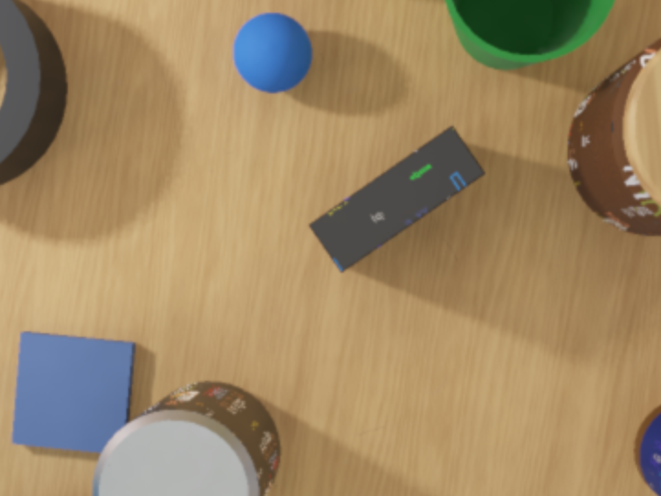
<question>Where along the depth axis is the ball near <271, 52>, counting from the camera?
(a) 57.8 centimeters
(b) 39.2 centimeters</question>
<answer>a</answer>
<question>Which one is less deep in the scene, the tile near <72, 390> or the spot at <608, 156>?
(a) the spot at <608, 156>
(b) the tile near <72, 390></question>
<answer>a</answer>
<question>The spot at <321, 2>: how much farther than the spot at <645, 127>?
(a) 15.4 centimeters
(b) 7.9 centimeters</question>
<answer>a</answer>
